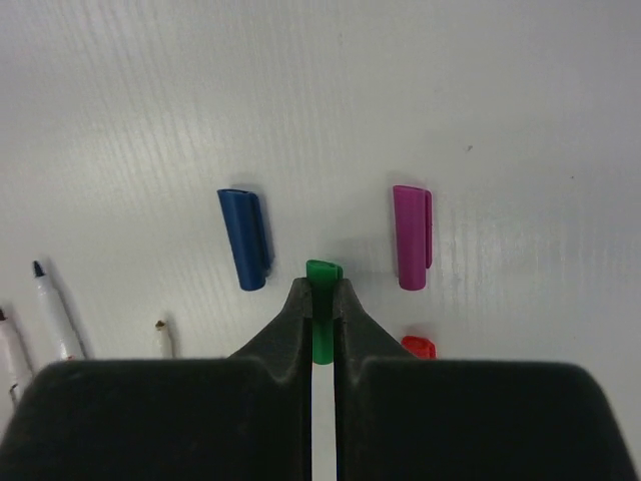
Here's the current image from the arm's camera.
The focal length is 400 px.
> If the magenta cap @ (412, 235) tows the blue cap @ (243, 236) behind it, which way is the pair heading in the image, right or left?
Right.
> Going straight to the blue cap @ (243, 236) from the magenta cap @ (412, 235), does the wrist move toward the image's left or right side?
Left.
